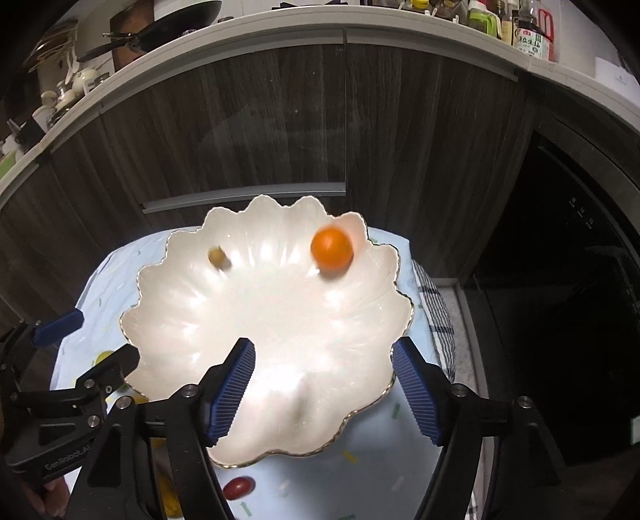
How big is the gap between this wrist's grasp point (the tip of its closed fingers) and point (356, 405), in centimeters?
6.4

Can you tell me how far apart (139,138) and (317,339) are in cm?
60.5

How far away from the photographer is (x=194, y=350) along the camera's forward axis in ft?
0.776

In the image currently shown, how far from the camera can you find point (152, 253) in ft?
1.113

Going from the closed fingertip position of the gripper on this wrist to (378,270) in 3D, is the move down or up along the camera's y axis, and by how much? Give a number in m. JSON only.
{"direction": "up", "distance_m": 0.042}

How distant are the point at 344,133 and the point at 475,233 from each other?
457 millimetres

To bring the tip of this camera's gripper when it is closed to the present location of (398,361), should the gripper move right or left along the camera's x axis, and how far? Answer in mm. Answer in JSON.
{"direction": "right", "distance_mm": 34}

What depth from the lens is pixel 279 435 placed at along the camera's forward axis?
16.5 centimetres

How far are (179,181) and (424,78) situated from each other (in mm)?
590

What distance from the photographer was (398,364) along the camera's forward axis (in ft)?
0.351

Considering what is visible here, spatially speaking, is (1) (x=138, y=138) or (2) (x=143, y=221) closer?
(1) (x=138, y=138)

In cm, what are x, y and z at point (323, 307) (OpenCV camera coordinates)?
(0.0, 3.3, 26.7)

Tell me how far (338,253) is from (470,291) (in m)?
0.634

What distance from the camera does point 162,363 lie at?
0.203 metres

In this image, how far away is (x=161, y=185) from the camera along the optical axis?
0.513 meters

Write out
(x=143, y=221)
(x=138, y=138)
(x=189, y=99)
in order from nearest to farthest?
(x=189, y=99), (x=138, y=138), (x=143, y=221)

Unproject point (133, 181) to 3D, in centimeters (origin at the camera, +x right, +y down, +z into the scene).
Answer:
(-51.9, -26.0, 48.9)

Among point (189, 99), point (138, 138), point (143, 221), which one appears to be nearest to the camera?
point (189, 99)

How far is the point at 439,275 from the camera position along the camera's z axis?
0.763 meters

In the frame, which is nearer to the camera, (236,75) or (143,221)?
(236,75)

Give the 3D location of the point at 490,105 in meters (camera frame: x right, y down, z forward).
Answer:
(0.339, -0.347, 0.324)

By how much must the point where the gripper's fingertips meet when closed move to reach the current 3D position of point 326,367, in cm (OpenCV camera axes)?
(0.1, 5.0, 9.4)

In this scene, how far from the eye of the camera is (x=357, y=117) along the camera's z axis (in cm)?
39.9

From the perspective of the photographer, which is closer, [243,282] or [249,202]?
[243,282]

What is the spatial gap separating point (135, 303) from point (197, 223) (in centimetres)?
39.1

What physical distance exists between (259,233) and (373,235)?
0.147m

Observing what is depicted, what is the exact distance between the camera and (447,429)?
0.060m
